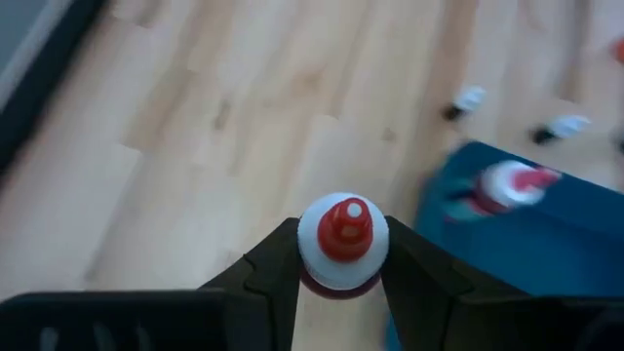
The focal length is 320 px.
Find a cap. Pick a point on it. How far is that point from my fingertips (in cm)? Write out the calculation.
Where the fingertips would meet: pixel (343, 233), depth ≈ 11.0 cm
Cap: pixel (345, 224), depth ≈ 7.8 cm
Forward = object depth - fingertip depth = 7.8 - 11.0 = -3.2 cm
Right of the fingertips ≈ -0.2 cm
Down from the fingertips ≈ -0.8 cm
Total distance = sqrt(forward^2 + right^2 + down^2) = sqrt((-3.2)^2 + (-0.2)^2 + (-0.8)^2) = 3.3 cm
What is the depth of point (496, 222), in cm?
29.7
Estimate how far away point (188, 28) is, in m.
0.311
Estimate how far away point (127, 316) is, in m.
0.035
